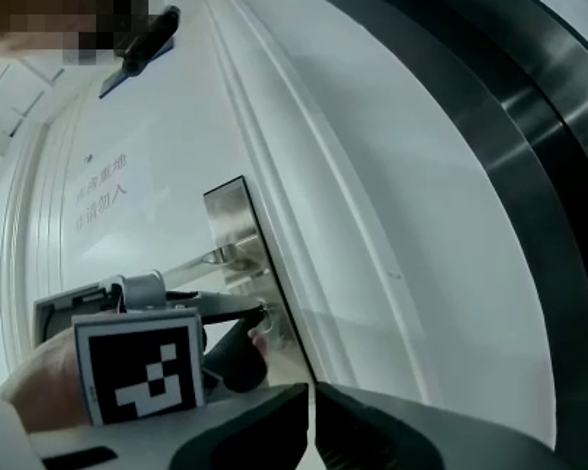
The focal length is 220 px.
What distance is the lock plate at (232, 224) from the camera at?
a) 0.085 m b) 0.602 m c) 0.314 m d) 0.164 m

c

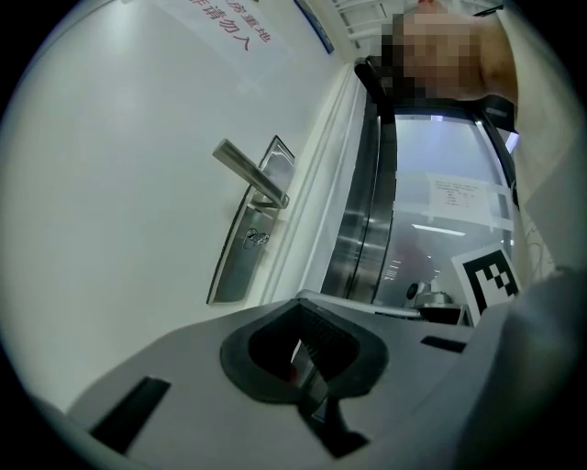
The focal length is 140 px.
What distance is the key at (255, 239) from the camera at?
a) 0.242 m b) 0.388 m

a

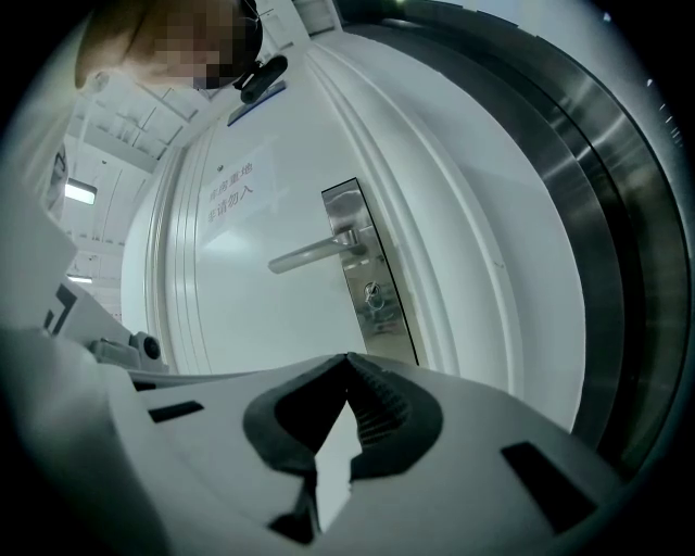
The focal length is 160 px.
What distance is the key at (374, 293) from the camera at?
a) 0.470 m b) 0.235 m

b

